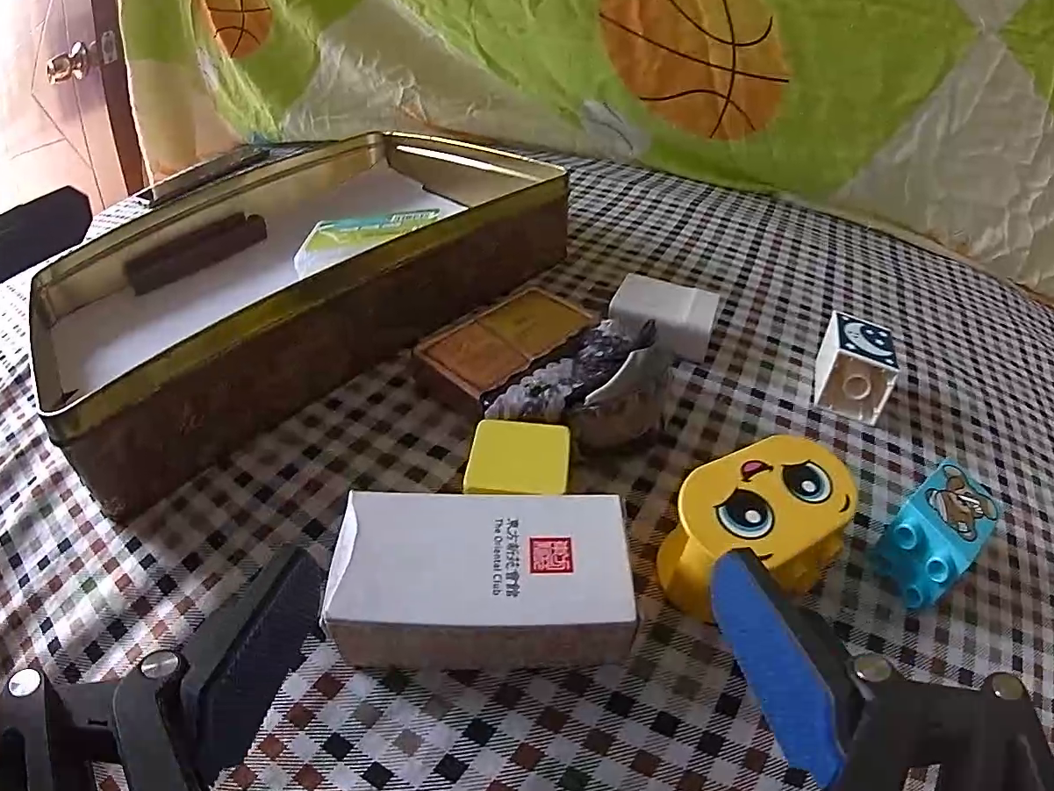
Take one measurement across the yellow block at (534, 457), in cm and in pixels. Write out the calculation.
Real span ~ 2.9 cm
Edges: (470, 456), (569, 458)
Span in pixels = sqrt((569 - 470)**2 + (458 - 456)**2) = 99 px
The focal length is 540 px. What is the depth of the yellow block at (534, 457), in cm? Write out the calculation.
Depth = focal length * real span / span in pixels = 540 * 2.9 / 99 = 15.8 cm
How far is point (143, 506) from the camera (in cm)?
16.6
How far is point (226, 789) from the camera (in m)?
0.10
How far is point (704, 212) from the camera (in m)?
0.37
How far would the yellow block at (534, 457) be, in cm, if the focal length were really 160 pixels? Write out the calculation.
Depth = focal length * real span / span in pixels = 160 * 2.9 / 99 = 4.7 cm
